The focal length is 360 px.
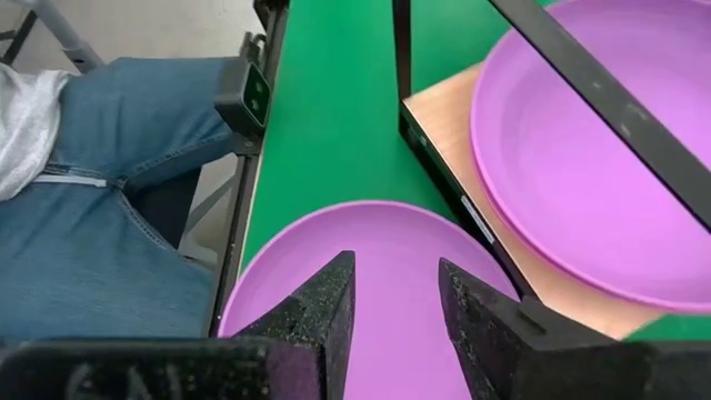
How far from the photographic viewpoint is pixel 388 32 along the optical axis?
33.9 cm

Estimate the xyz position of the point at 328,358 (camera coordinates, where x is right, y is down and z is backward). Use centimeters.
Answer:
(-0.5, 2.9, -6.7)

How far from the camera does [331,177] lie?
0.29m

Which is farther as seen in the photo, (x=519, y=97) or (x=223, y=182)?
(x=223, y=182)

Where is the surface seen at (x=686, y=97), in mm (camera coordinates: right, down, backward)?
(212, -68, -230)

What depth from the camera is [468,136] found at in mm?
248

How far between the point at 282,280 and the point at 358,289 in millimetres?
55

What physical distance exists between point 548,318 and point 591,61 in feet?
0.25

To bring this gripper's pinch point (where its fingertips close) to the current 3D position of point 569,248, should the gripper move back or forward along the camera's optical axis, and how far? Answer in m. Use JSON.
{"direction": "forward", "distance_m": 0.084}

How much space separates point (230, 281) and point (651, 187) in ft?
0.94

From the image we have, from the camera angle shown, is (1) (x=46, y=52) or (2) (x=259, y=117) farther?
(1) (x=46, y=52)

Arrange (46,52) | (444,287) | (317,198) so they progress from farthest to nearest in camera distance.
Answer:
1. (46,52)
2. (317,198)
3. (444,287)

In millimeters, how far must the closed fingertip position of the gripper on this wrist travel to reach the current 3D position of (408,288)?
148

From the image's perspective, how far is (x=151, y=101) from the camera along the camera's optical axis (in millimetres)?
566

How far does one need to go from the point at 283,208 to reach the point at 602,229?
0.704 ft

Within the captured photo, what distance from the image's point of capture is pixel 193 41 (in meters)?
1.43

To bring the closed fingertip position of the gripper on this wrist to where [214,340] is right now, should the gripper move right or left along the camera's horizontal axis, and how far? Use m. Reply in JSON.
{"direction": "left", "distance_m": 0.025}

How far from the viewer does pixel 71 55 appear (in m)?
0.69

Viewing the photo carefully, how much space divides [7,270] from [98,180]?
157mm

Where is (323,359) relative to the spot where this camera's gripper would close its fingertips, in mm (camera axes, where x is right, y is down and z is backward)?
(-16, 9, 46)

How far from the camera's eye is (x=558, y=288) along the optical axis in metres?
0.20

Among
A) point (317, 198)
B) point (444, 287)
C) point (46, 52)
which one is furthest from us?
point (46, 52)

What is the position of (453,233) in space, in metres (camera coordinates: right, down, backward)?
(0.065, 0.021, -0.241)

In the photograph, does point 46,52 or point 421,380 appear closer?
point 421,380

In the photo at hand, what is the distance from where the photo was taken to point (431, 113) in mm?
256

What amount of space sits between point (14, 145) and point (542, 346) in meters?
0.67

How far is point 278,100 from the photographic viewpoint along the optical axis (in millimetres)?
326
